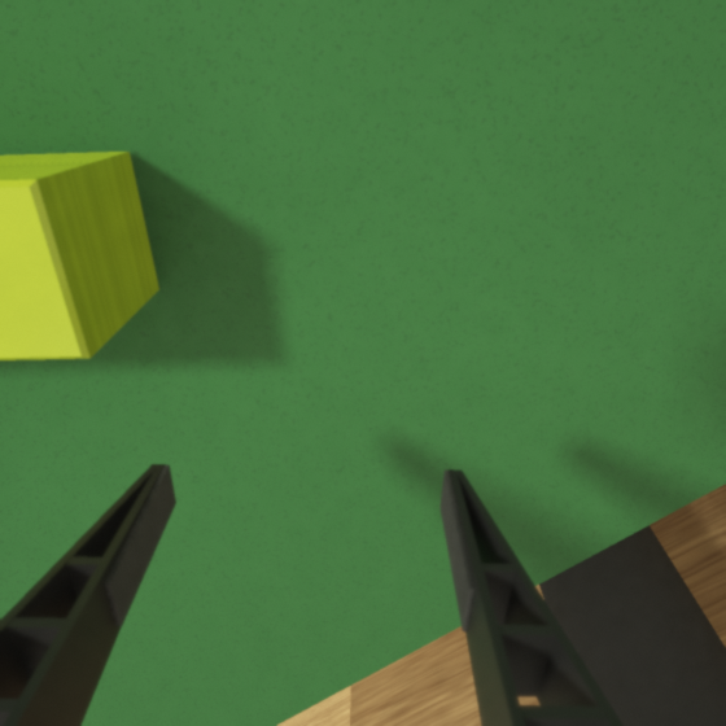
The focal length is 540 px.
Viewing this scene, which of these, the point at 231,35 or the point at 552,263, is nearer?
the point at 231,35

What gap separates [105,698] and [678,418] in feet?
0.944

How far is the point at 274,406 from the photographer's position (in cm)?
18.4

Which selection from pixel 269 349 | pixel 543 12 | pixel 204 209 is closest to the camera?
pixel 543 12

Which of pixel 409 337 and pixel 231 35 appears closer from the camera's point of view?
pixel 231 35

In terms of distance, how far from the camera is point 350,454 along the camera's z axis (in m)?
0.193

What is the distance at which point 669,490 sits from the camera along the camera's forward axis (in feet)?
0.655

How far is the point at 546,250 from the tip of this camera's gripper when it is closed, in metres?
0.098

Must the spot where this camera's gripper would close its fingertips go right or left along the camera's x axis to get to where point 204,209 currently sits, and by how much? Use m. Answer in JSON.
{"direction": "left", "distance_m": 0.033}

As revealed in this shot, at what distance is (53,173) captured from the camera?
0.112 metres

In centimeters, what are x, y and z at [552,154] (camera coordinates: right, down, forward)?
(5.1, -5.6, 14.6)

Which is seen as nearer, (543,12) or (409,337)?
(543,12)

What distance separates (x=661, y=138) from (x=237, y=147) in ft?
0.372

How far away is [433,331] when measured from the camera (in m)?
0.170

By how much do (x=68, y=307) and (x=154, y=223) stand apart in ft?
0.159

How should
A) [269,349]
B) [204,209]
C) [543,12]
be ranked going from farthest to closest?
[269,349], [204,209], [543,12]

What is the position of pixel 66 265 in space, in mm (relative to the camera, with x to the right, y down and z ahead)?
(-63, -21, 115)

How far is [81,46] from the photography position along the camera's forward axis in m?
0.135

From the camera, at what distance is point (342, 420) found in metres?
0.187

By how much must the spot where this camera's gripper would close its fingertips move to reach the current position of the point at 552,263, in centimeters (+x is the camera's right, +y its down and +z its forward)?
(6.8, -5.6, 4.2)

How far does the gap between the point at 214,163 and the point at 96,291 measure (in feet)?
0.159

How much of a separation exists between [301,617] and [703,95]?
0.769 feet

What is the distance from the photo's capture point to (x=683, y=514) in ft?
1.647

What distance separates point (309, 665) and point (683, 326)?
21.4cm

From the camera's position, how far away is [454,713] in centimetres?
52.5

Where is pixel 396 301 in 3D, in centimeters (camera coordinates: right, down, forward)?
(1.0, -1.9, 16.6)
